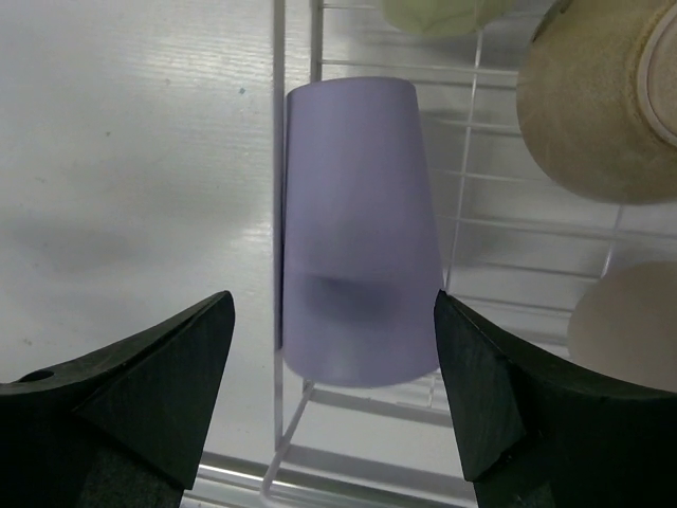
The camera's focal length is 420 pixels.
Which of these is closer to the viewer: the spot at pixel 496,183 or the spot at pixel 453,341?
[a] the spot at pixel 453,341
[b] the spot at pixel 496,183
Answer:
[a] the spot at pixel 453,341
Find the distance between the spot at pixel 487,114 and the camera.
[a] 5.8 inches
[b] 10.1 inches
[c] 17.7 inches
Answer:
[b] 10.1 inches
Quick one: depth of the spot at pixel 258,415?
[a] 21.3 inches
[b] 14.2 inches
Answer:
[b] 14.2 inches
